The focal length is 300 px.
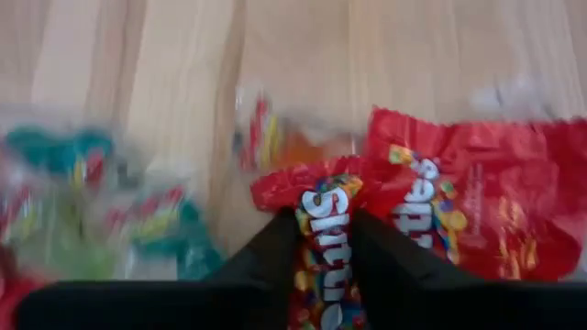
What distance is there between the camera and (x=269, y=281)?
57mm

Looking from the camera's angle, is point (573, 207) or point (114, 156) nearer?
point (573, 207)

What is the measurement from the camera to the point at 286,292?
76 millimetres

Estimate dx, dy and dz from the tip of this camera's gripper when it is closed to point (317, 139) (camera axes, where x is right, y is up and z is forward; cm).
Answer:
(-0.1, 2.9, 0.7)

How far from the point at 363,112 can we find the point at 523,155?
5.5cm

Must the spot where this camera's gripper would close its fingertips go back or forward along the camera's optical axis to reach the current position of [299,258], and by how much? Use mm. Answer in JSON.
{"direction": "back", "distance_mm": 18}

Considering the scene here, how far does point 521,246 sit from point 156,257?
0.124 metres

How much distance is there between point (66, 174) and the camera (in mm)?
109

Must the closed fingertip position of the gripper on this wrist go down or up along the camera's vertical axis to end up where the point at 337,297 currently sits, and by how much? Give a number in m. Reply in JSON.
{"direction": "down", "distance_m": 0.022}

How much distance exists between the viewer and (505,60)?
0.119 meters

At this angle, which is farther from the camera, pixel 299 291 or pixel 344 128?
pixel 344 128

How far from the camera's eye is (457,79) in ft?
0.388

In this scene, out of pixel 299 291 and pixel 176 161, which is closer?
pixel 299 291

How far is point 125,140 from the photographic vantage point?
12.0 centimetres

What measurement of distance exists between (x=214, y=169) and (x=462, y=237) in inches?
3.58

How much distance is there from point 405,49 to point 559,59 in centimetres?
6.1

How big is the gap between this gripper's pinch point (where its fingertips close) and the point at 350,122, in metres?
0.039

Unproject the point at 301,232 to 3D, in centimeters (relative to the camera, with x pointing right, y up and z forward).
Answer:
(0.2, -2.0, 9.1)

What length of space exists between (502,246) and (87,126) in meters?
0.160

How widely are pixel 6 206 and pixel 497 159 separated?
17.7 cm

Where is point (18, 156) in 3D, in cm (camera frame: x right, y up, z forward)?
(-10.3, 0.4, 11.0)

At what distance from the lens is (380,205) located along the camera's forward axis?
97 millimetres

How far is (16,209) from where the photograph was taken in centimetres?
11.1

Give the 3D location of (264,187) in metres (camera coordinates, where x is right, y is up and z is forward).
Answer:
(-0.010, -0.007, 0.101)

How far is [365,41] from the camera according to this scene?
12.4 centimetres
